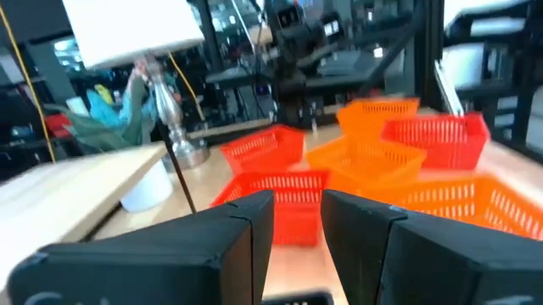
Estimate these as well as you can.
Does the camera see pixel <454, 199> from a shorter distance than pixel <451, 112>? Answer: Yes.
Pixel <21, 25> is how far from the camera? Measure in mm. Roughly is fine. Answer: 2422 millimeters.
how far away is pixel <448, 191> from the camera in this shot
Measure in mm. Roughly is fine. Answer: 311 millimeters.
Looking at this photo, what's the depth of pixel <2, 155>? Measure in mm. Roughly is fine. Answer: 1969 millimeters.
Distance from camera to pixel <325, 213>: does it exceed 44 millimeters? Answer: Yes.
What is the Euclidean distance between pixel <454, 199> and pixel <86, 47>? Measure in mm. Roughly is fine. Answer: 650 millimeters.
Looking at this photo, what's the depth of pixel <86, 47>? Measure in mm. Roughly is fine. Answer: 514 millimeters.
